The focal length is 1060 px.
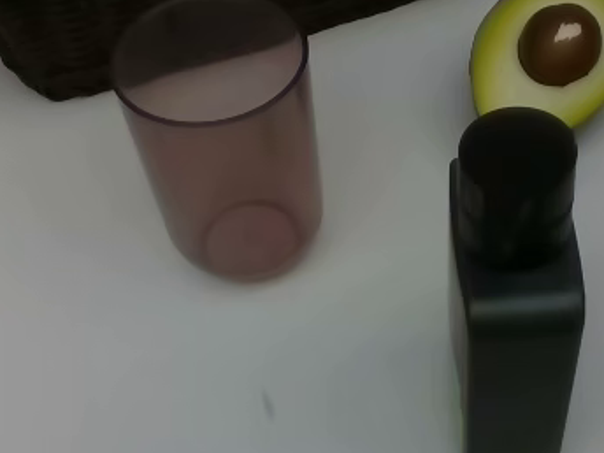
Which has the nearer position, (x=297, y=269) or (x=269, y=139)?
(x=269, y=139)

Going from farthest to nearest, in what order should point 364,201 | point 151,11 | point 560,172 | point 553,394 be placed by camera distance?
point 364,201, point 151,11, point 553,394, point 560,172

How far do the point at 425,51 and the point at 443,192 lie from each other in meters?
0.092

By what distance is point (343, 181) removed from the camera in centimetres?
47.0

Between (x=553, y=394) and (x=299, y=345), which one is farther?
(x=299, y=345)

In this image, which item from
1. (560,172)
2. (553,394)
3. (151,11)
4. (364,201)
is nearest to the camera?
(560,172)

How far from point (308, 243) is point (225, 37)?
0.098 m

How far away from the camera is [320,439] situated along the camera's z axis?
0.386 metres

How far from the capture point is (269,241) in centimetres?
41.4

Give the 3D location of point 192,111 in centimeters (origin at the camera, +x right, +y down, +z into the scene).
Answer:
(-3.6, -3.8, 36.0)

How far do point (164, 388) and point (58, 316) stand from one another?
5.7cm

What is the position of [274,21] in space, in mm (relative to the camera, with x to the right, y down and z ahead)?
(-9, -71, 378)

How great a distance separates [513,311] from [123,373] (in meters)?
0.179

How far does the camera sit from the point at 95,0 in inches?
18.37

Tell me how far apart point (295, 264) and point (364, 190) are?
0.050 meters

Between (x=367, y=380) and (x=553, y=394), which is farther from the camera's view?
(x=367, y=380)

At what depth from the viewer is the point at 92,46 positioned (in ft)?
1.599

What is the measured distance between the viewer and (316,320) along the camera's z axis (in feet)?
1.382

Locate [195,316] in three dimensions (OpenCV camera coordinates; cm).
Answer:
(-4.2, 3.6, 42.7)

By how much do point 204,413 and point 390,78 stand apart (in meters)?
0.197

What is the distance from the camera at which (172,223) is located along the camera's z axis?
41.4cm

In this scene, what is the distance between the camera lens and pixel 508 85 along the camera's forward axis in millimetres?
454

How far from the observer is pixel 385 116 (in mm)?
494
